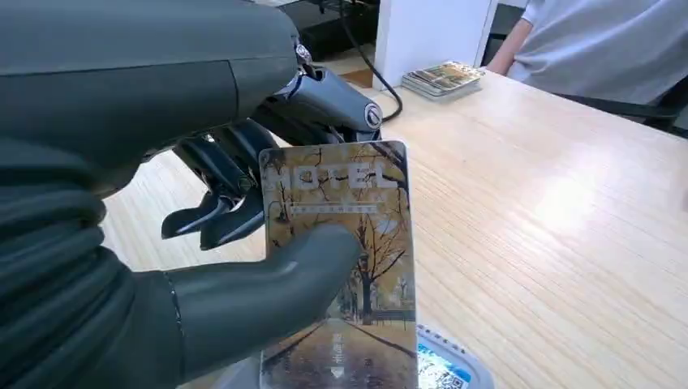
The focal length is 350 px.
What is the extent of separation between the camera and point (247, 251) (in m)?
0.203
